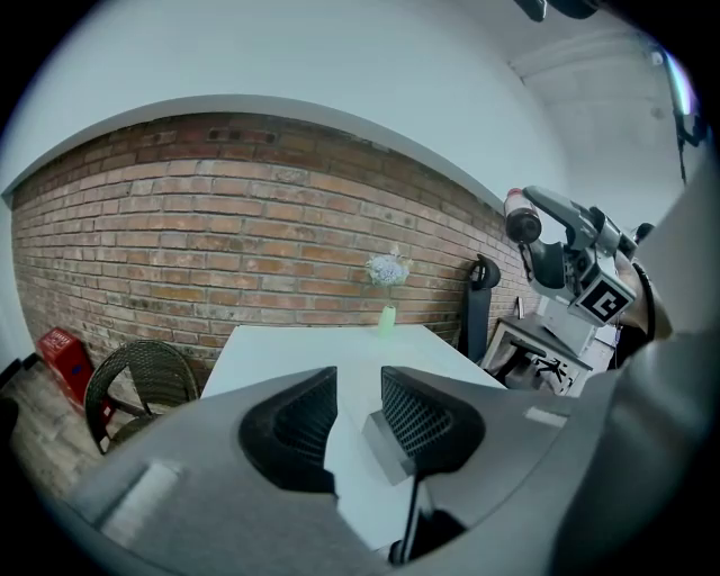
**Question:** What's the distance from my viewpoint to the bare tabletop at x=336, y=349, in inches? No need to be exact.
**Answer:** The depth is 21 inches.

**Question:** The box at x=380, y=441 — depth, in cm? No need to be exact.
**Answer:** About 22 centimeters from the camera.

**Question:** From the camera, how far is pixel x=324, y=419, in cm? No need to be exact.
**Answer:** 10 centimeters from the camera.

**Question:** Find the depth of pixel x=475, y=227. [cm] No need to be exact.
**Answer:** About 80 centimeters.

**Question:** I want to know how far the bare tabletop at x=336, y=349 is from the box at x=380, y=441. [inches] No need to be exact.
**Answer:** 13 inches

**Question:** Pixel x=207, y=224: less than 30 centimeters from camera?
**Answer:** no

